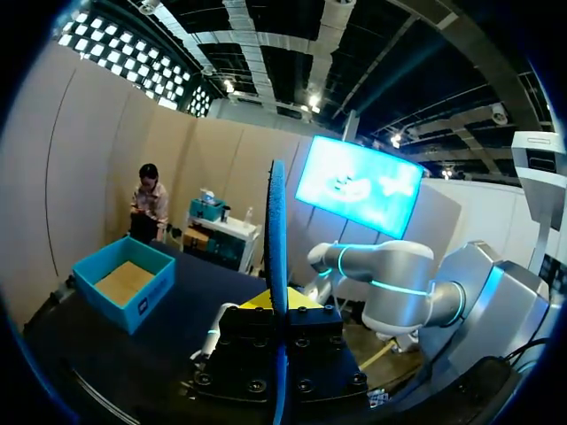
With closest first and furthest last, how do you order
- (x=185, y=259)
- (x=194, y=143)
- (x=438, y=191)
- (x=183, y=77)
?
(x=185, y=259) < (x=438, y=191) < (x=194, y=143) < (x=183, y=77)

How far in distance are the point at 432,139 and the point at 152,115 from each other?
6.345 meters

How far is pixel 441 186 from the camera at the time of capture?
7.114ft

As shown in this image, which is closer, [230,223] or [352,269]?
[352,269]

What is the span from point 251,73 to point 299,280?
5.512 meters

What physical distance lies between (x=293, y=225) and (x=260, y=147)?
1.070 m

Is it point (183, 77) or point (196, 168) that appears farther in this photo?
point (183, 77)

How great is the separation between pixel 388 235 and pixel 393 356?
1476 mm

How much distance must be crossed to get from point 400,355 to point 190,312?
7.507ft

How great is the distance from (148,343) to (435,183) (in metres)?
3.684

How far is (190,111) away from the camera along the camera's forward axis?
4.966 meters

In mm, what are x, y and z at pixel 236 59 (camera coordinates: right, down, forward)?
(-1283, -4455, 3811)

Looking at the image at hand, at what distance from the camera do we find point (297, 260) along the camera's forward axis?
2.318 m

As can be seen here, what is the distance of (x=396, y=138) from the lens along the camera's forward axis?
442.4cm

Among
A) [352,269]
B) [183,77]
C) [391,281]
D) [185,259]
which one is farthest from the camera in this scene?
[183,77]

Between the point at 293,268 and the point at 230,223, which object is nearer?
the point at 230,223

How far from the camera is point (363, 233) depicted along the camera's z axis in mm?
2062

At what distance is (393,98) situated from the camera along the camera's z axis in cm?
318.3

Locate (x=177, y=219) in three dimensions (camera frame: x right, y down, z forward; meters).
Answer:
(-1.627, 0.039, 2.600)

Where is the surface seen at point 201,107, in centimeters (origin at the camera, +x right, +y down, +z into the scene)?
(-285.0, -385.8, 536.8)

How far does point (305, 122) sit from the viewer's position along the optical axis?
226.54 inches

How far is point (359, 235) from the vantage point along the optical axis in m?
2.080

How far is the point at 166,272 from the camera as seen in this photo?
0.614 meters
